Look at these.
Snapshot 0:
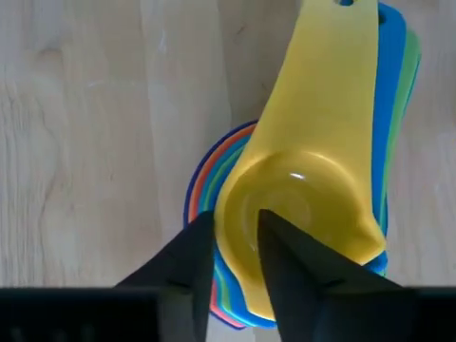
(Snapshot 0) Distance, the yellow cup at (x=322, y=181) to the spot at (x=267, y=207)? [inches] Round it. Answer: The 3D distance between the yellow cup at (x=322, y=181) and the spot at (x=267, y=207) comes to 1 inch.
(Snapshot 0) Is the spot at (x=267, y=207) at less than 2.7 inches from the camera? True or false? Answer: False
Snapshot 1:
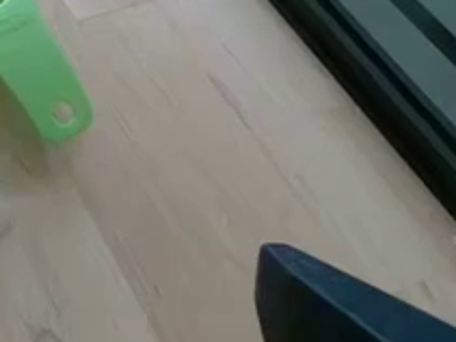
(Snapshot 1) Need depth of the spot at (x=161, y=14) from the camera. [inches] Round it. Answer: Relative to the camera, the spot at (x=161, y=14) sits at a depth of 15 inches.
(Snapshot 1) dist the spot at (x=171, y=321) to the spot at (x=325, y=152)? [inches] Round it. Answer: The spot at (x=325, y=152) lies at a distance from the spot at (x=171, y=321) of about 5 inches.
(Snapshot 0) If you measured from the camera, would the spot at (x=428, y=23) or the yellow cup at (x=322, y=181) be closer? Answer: Between the yellow cup at (x=322, y=181) and the spot at (x=428, y=23), the nearer to the camera turns out to be the yellow cup at (x=322, y=181).
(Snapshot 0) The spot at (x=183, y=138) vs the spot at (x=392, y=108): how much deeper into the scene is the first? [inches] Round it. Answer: How much farther the spot at (x=183, y=138) is than the spot at (x=392, y=108) from the camera: 2 inches.
